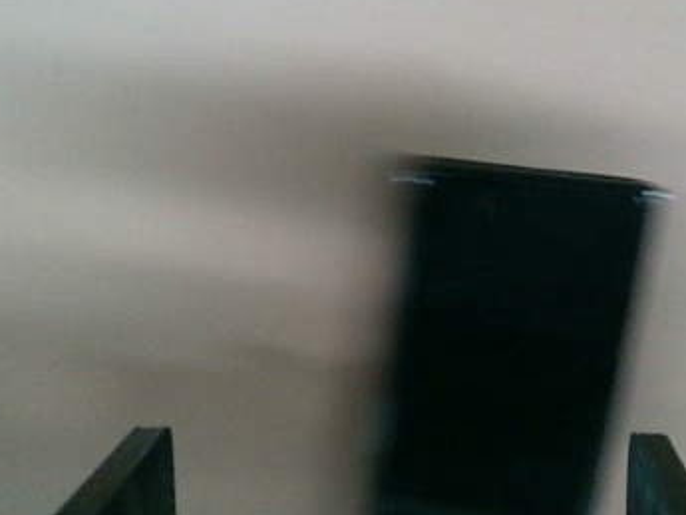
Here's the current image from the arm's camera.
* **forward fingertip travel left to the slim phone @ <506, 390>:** 4 cm
